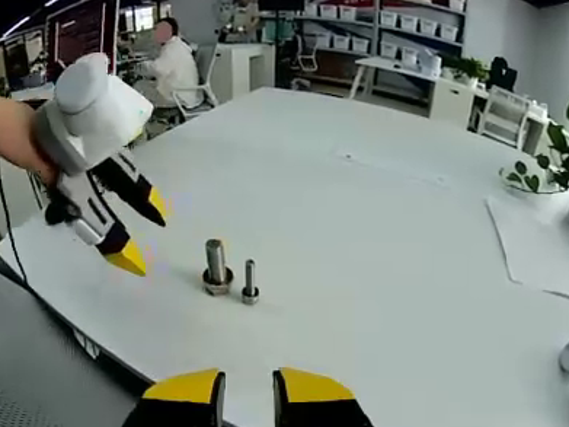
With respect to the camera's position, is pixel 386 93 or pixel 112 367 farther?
pixel 386 93

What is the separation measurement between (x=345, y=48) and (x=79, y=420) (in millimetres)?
5788

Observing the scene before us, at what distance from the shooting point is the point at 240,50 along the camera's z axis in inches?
135.80

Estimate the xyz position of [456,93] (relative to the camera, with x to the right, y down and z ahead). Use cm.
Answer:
(171.3, -117.3, 251.8)

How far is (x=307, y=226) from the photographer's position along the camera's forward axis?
47.0 cm

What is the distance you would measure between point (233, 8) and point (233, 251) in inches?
211.40

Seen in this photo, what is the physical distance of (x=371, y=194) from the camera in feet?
1.843

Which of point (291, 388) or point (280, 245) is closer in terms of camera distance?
point (291, 388)

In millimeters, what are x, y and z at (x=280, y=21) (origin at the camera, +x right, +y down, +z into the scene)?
(45, -2673, 3695)

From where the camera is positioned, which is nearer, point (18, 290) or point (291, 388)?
point (291, 388)

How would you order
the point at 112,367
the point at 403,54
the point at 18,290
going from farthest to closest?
the point at 403,54 > the point at 18,290 > the point at 112,367

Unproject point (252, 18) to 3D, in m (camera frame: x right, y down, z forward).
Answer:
(-0.389, -3.211, 4.313)

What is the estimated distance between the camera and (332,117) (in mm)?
961

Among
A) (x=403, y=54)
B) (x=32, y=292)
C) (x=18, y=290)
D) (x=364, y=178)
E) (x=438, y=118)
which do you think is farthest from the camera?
(x=403, y=54)

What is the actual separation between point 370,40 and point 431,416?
5599 millimetres

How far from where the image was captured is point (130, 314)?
1.021 feet

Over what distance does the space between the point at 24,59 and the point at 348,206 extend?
18.837ft

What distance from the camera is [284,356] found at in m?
0.287

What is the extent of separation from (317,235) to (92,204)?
313mm

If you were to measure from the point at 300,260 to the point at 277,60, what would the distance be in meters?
4.380

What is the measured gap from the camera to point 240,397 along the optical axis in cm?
24.6

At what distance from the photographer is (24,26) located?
300.6 centimetres

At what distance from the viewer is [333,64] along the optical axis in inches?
198.36
